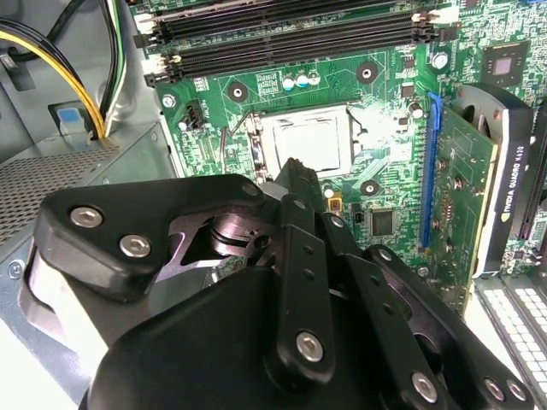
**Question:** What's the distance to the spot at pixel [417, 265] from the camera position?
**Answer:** roughly 26.1 centimeters

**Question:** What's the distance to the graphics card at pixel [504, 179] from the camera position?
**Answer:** roughly 14.2 centimeters

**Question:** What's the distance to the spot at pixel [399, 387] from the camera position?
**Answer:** roughly 6.3 centimeters

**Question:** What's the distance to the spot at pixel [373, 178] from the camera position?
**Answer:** roughly 22.5 centimeters

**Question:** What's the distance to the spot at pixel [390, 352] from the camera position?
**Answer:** roughly 7.1 centimeters

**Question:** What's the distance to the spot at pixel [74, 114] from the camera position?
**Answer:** roughly 22.9 centimeters

